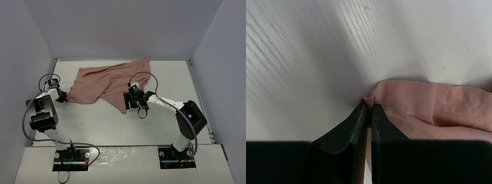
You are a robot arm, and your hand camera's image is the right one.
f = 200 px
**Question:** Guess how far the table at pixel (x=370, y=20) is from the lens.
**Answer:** About 12.7 cm.

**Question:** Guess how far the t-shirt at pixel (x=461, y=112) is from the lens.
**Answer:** About 16.9 cm.

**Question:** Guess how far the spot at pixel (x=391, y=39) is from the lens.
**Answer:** About 13.6 cm.

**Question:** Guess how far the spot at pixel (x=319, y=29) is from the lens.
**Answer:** About 12.2 cm.

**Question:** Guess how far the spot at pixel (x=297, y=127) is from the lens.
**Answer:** About 14.7 cm.

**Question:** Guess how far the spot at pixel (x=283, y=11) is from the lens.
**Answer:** About 11.4 cm.

